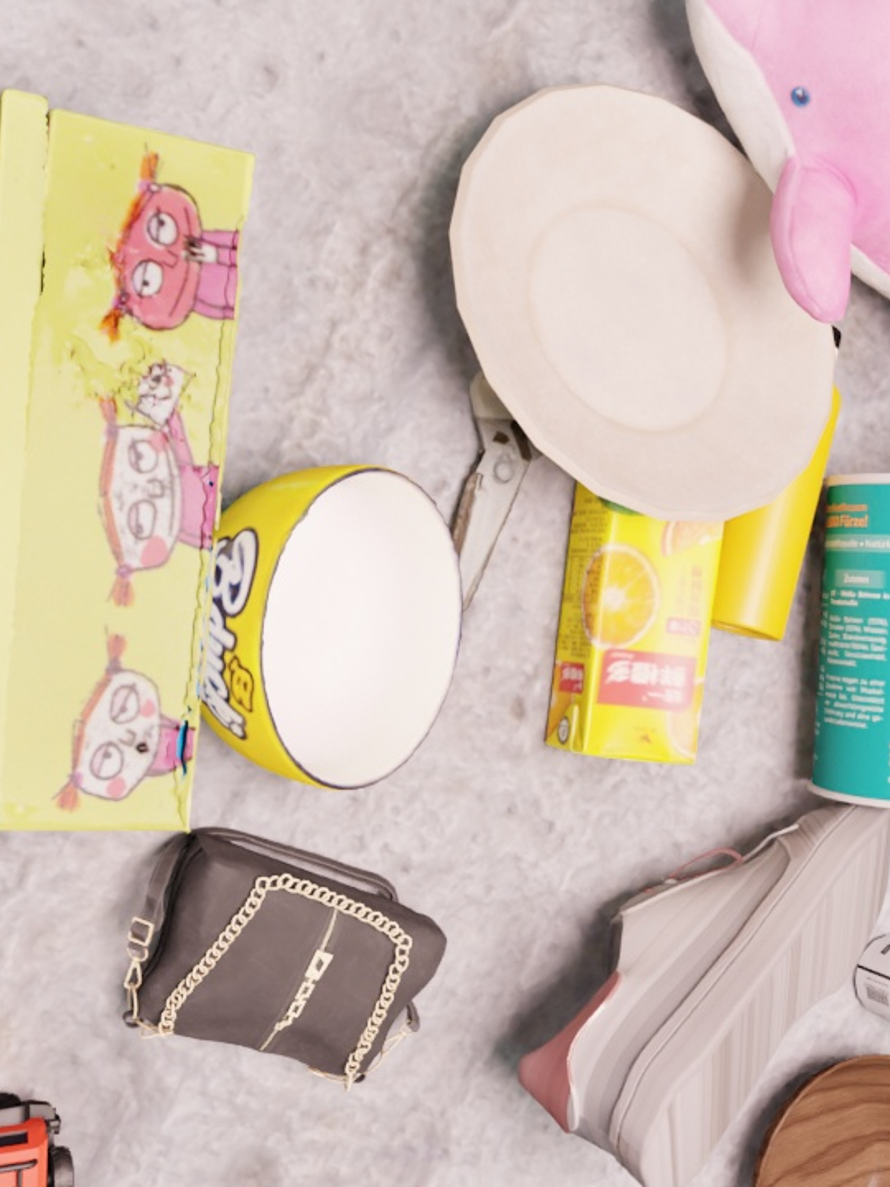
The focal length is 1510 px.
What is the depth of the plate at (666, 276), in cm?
62.5
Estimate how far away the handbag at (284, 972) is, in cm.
58.2
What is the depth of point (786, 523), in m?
0.663
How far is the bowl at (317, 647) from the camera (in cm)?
55.6
